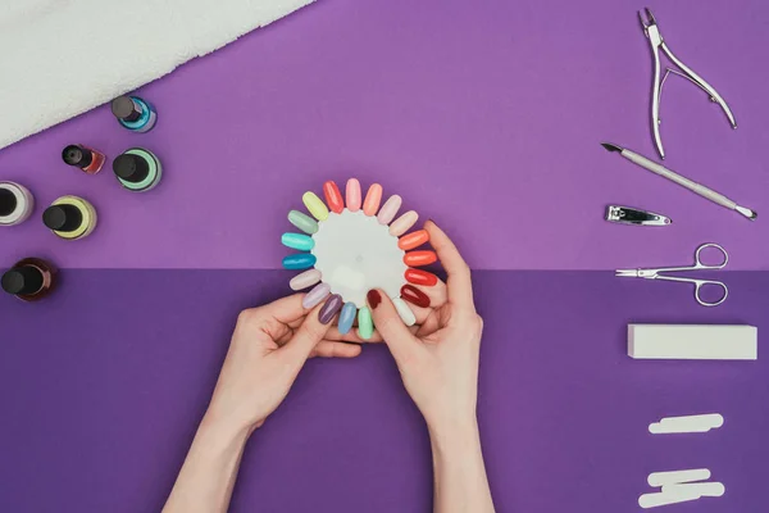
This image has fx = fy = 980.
From the image, the width of the nail polish bottle at [71, 217] is estimated at 1.2 inches.
Width-wise, the turquoise nail polish bottle at [137, 169] comes in at 1.2 inches.
A ruler laid along the manicure tool at [681, 180] would read about 5.0 inches.
The white buffer block at [694, 341] has a width of 1.0 inches.
From one end to the other, the white buffer block at [694, 341] is roughly 3.7 inches.
